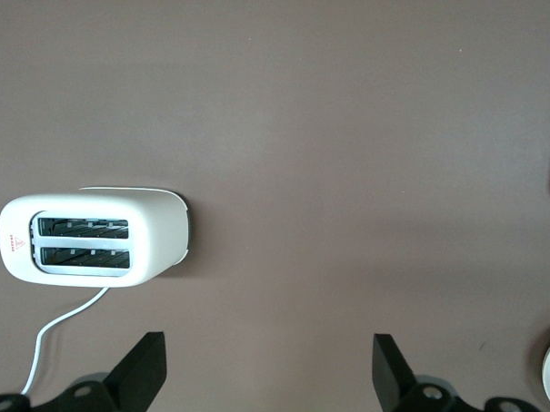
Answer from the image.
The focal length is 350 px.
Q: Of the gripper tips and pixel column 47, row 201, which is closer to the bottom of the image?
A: The gripper tips.
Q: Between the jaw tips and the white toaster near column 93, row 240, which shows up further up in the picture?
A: The white toaster near column 93, row 240.
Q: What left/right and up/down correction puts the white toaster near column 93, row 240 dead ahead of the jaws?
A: 10.7 inches left and 0.3 inches up.
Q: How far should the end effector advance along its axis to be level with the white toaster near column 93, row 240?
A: 13.2 inches.
